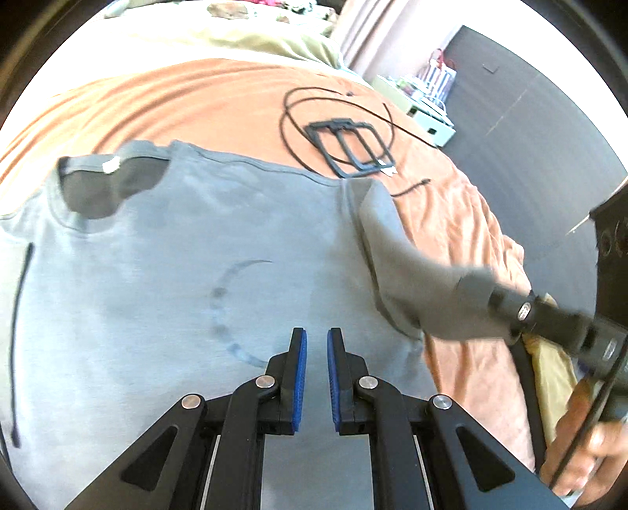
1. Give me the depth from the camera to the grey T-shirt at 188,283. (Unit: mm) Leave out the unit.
166
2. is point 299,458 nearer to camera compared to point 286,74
yes
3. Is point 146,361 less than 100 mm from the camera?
no
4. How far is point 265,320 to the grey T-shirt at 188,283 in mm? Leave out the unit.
66
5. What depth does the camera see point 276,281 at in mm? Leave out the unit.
194
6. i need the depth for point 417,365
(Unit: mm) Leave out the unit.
192
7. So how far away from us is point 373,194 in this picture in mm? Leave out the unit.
264
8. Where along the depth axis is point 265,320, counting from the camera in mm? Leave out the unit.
175
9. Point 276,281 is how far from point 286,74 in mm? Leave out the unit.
437
